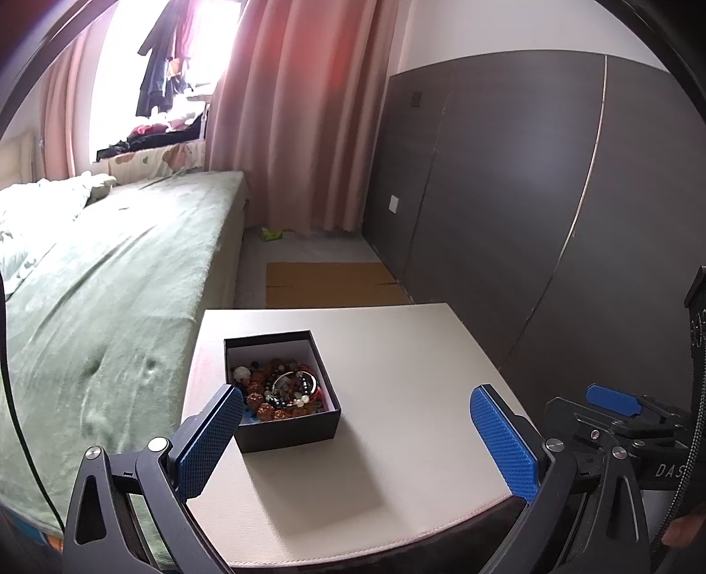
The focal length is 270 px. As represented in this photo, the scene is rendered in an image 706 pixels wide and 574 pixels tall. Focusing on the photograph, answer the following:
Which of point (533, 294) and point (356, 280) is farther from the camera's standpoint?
point (356, 280)

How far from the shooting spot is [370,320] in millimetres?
441

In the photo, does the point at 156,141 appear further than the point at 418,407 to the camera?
Yes

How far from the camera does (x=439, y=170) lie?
3.259ft

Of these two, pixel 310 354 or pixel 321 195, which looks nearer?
pixel 310 354

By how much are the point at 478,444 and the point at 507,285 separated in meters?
0.596

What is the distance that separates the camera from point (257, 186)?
1.459 metres

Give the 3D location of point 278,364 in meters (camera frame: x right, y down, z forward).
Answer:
(-0.092, 0.069, 0.312)

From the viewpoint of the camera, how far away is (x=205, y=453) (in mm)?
68

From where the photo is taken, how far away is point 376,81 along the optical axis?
1195 millimetres

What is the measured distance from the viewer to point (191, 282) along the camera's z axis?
45.5 centimetres

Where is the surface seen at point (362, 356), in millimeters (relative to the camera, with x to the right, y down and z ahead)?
(9, 68, 375)

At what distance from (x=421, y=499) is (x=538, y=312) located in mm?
619

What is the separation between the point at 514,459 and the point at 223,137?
1.757m

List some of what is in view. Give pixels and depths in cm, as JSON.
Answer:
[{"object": "white table", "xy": [397, 464], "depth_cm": 25.0}, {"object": "black box", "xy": [289, 424], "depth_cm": 22.0}]

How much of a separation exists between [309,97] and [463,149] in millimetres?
938

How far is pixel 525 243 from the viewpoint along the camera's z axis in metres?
0.650

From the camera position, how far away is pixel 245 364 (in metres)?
0.302
